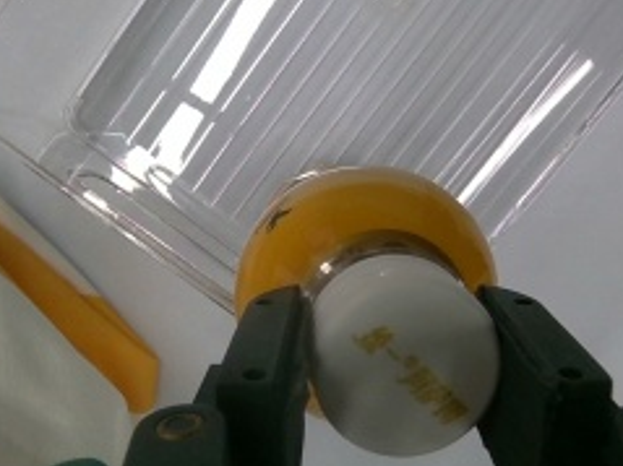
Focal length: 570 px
Is the white cap small enough across to fit a 10 millimeters opening? (Y/N)
N.
